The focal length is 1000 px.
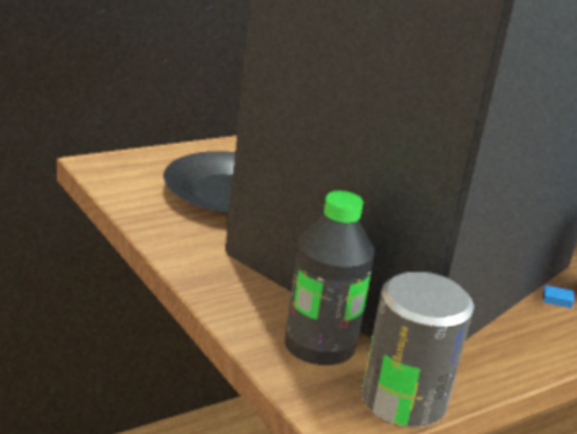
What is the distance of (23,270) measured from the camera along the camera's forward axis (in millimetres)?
1431

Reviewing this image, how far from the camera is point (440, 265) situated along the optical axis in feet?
2.73

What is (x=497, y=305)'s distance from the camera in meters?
0.96

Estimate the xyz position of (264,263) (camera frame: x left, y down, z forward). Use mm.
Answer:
(22, 45, 979)

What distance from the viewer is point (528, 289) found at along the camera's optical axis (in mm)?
1006

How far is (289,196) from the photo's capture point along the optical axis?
3.051ft

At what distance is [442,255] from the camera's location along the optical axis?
2.720 ft

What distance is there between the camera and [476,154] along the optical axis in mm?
781

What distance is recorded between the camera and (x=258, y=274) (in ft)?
3.24

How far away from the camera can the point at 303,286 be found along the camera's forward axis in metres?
0.84
